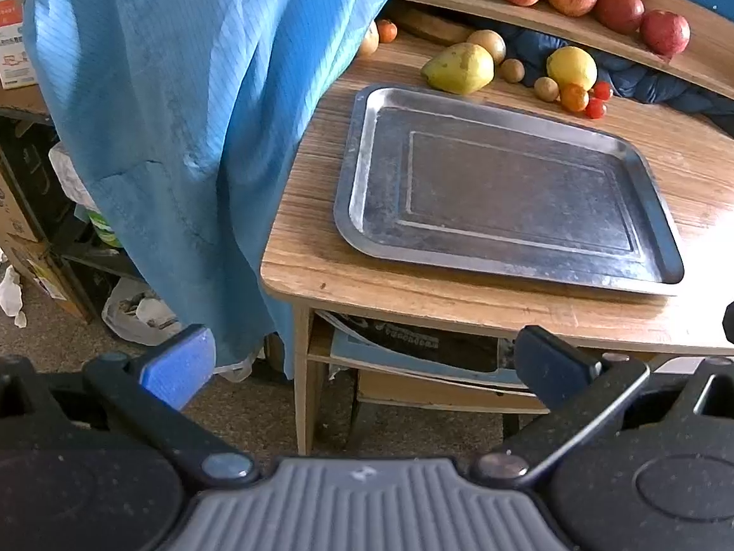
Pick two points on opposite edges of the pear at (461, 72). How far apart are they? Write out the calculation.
Real size ≈ 4.9 cm
Edge pixels: (447, 48), (473, 91)
Size in pixels = √((473 - 447)² + (91 - 48)²) = 50 px
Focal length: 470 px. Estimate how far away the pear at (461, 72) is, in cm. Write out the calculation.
Depth = focal length · real size / size in pixels = 470 · 4.9 / 50 = 46.1 cm
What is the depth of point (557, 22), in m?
0.488
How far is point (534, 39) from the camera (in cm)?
49.1
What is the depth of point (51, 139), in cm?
63.7
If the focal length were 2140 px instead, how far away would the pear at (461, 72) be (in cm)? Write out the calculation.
Depth = focal length · real size / size in pixels = 2140 · 4.9 / 50 = 209.7 cm
